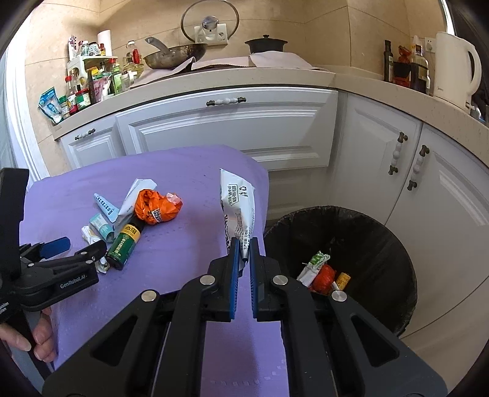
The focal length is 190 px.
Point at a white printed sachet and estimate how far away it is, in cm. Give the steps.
Position in the image: (237, 205)
Opposite edges: (224, 220), (255, 218)
Size in the image = √((255 − 224)² + (220 − 218)²) = 31 px
True size ≈ 2.5 cm
Distance from the camera = focal length × true size / size in the image = 190 × 2.5 / 31 = 15.3 cm
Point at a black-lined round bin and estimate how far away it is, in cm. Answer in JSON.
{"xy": [376, 232], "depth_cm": 28.3}
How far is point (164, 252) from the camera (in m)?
0.178
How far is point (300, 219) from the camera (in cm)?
33.3
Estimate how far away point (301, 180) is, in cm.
79.8
